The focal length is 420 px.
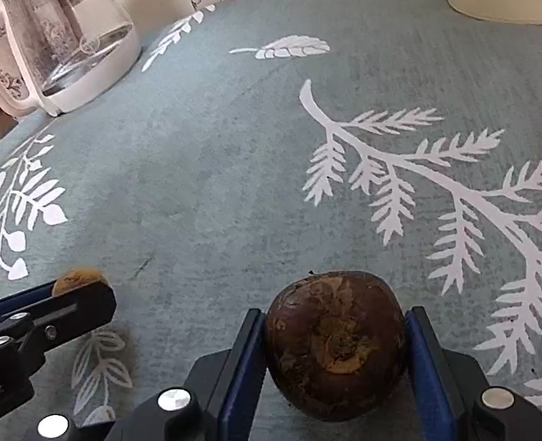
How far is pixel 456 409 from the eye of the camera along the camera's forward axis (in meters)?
0.068

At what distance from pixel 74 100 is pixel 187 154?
0.282m

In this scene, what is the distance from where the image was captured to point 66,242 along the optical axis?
25.3 centimetres

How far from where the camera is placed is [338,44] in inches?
11.44

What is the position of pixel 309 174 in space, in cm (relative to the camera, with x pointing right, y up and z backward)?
(1.9, 2.2, -20.2)

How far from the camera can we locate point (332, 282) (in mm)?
112

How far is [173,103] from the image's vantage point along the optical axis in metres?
0.324

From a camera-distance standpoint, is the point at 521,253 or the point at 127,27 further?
the point at 127,27

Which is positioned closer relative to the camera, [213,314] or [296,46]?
[213,314]

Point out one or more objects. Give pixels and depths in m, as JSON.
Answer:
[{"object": "yellow-brown fruit", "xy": [80, 280], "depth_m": 0.170}, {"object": "larger dark brown fruit", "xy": [337, 354], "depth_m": 0.102}]

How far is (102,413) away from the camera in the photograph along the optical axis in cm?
15.4

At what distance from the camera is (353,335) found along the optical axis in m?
0.104

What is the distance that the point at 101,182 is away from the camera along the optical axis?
0.933 ft

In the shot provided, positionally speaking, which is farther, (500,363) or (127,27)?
(127,27)

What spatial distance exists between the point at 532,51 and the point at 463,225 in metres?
0.151

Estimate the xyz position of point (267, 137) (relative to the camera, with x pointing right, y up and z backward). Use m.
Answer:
(-0.002, 0.047, -0.239)

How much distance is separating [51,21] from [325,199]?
0.429 m

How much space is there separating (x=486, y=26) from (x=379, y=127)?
0.459ft
